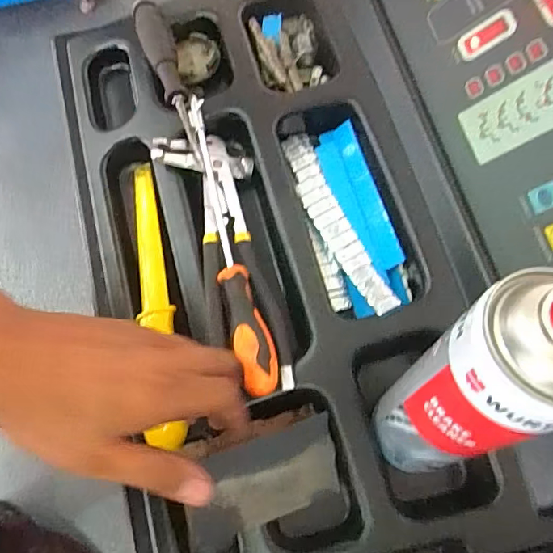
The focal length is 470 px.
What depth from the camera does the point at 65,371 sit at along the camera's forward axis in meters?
0.224

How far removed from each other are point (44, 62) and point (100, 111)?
1.151 metres

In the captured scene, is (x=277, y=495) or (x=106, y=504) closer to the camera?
(x=277, y=495)

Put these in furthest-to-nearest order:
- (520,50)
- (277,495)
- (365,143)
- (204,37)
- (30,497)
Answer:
(30,497)
(204,37)
(365,143)
(520,50)
(277,495)

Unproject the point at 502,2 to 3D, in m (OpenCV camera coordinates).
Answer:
(0.171, -0.207, 0.377)

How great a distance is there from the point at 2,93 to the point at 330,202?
1.445 m

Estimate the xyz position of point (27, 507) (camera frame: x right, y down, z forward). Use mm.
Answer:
(-552, 512, 1006)

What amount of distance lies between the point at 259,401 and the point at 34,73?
4.852ft

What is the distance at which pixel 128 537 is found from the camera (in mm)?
1015

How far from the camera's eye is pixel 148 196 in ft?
1.456

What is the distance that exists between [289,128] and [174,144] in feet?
0.341

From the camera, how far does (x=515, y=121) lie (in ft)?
1.190

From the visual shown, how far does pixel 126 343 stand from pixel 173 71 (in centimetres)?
29.7

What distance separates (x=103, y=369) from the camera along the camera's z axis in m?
0.231

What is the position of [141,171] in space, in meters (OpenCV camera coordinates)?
(-0.128, -0.098, 0.445)

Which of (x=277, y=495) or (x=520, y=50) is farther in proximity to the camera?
(x=520, y=50)

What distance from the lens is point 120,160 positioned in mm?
445

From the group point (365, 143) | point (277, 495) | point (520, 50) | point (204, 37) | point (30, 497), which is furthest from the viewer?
point (30, 497)

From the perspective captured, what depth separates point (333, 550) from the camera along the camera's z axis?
1.058ft

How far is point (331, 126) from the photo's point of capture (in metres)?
0.434

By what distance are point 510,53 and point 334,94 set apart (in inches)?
5.32

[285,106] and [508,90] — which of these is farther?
[285,106]

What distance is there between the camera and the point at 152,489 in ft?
0.776
